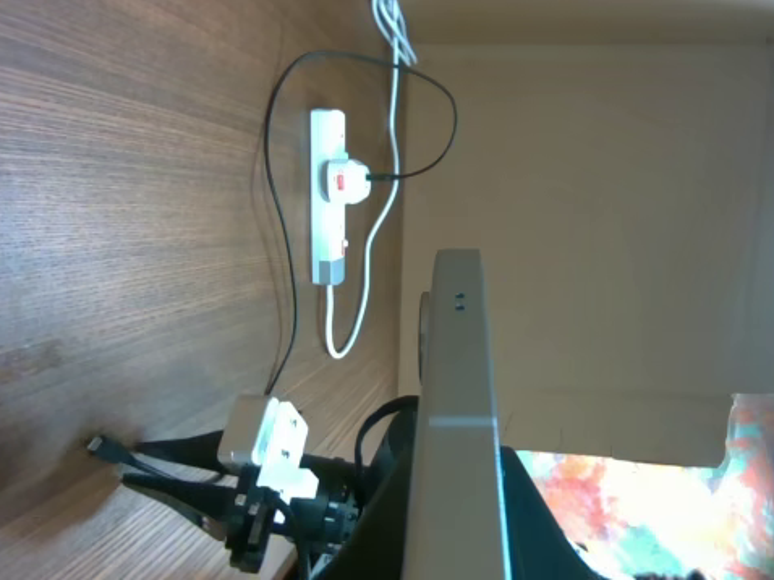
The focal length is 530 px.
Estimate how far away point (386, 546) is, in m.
0.062
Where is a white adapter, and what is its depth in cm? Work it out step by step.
Position in the image: (342, 183)
Edge pixels: (340, 110), (340, 282)
Size in the image = 282 - 110 = 172 px
True size ≈ 20.4 cm
Depth = focal length · true size / size in the image = 530 · 20.4 / 172 = 62.9 cm
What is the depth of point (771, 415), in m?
2.397
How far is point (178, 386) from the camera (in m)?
0.399
